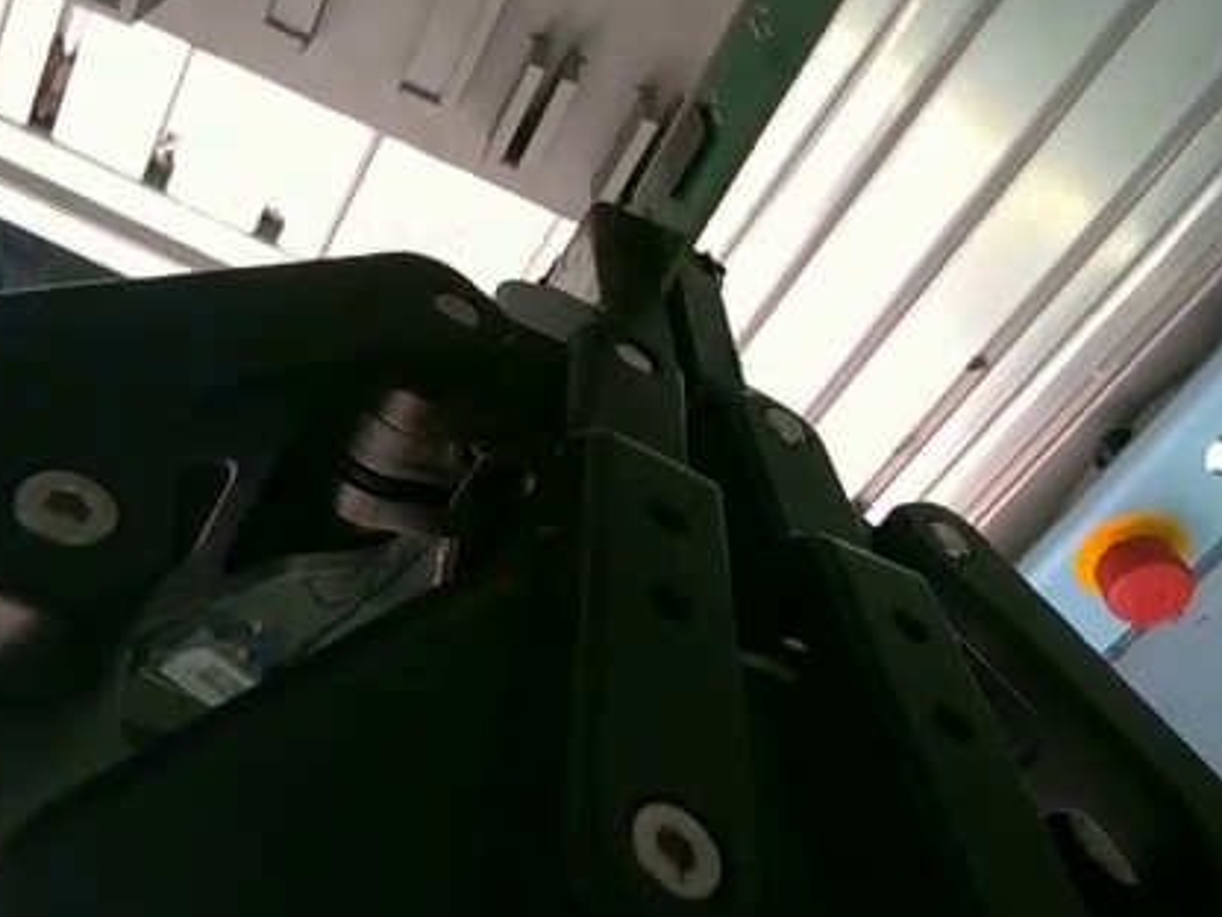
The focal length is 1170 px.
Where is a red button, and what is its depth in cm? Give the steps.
Location: (1144, 580)
Edge pixels: (1112, 544), (1177, 620)
Size in pixels = √((1177 − 1112)² + (620 − 544)²) = 100 px
True size ≈ 3.3 cm
Depth = focal length × true size / size in pixels = 1170 × 3.3 / 100 = 38.6 cm
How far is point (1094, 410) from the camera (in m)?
0.42
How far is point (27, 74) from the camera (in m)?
0.37
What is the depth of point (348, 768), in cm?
6.7
